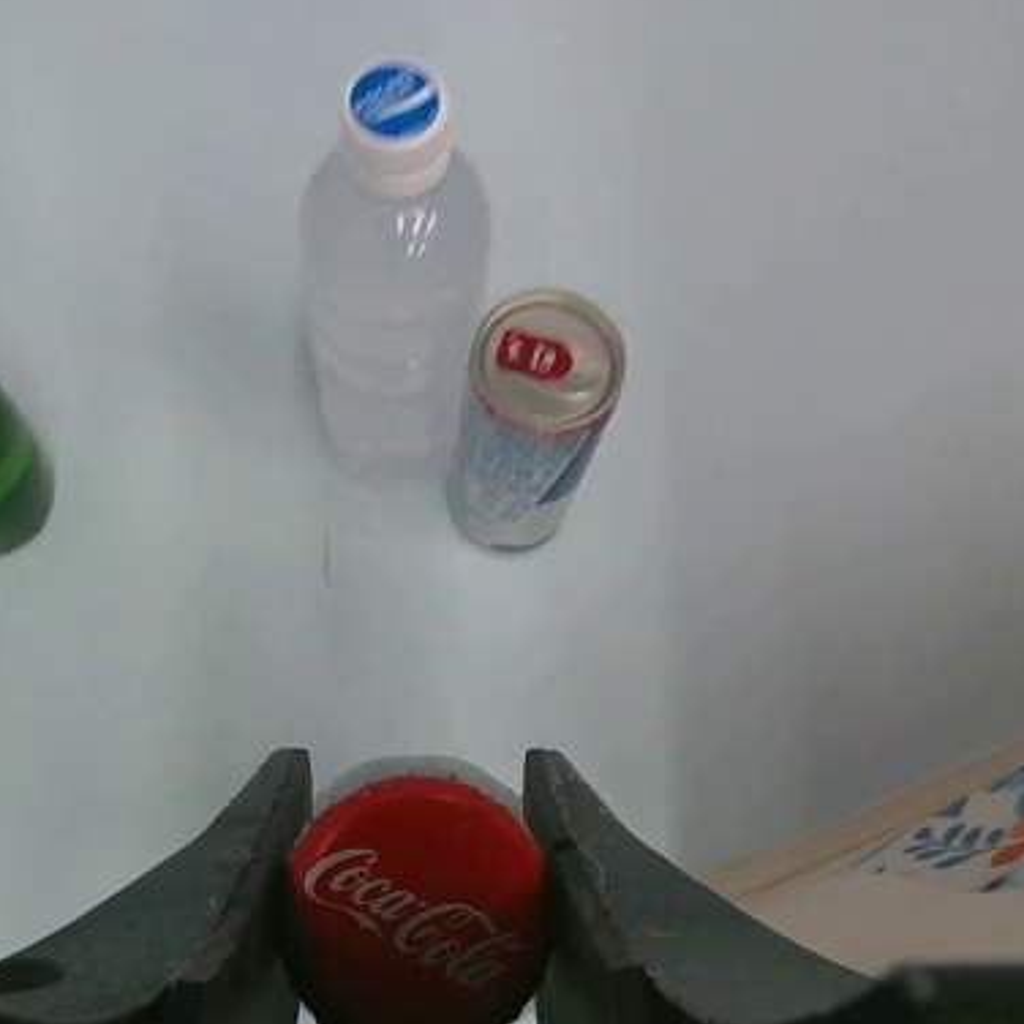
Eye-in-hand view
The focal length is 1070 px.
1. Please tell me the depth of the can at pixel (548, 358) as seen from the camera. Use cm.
Looking through the camera, the can at pixel (548, 358) is about 35.4 cm away.
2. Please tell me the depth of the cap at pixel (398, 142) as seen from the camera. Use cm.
Looking through the camera, the cap at pixel (398, 142) is about 28.7 cm away.
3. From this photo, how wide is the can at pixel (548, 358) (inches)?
For the can at pixel (548, 358), the width is 1.9 in.
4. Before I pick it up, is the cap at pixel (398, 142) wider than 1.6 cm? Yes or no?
Yes
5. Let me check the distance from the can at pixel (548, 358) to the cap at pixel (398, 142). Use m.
A string stretched from the can at pixel (548, 358) to the cap at pixel (398, 142) would measure 0.092 m.
